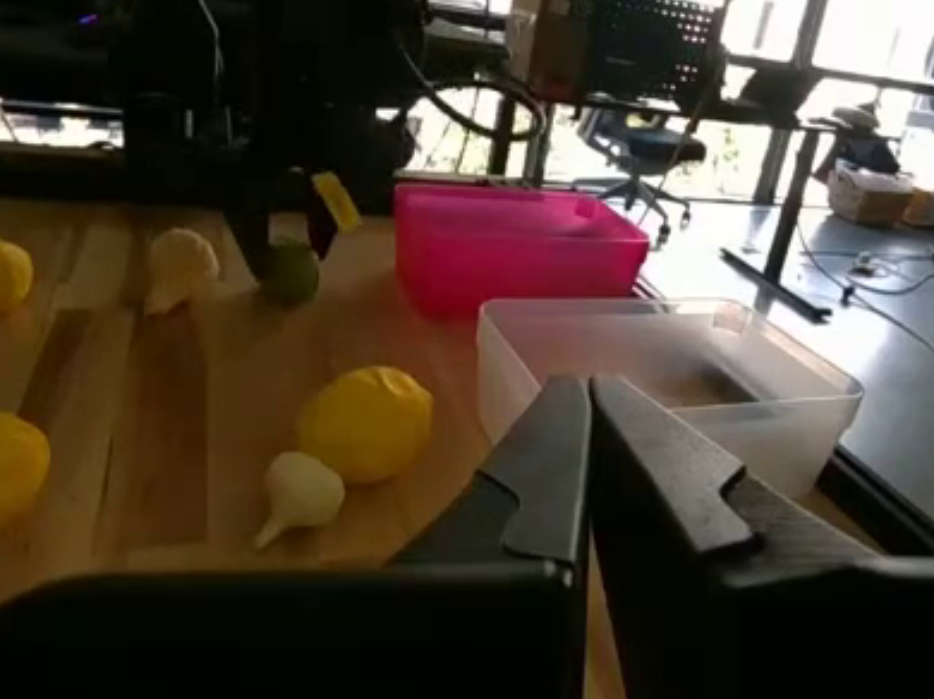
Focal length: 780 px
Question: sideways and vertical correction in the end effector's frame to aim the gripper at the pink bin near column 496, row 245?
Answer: Left by 31mm; down by 118mm.

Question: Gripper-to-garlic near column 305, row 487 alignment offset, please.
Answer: Left by 104mm; down by 144mm.

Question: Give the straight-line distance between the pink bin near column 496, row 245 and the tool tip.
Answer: 445mm.

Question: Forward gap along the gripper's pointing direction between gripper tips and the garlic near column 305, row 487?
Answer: 181mm.

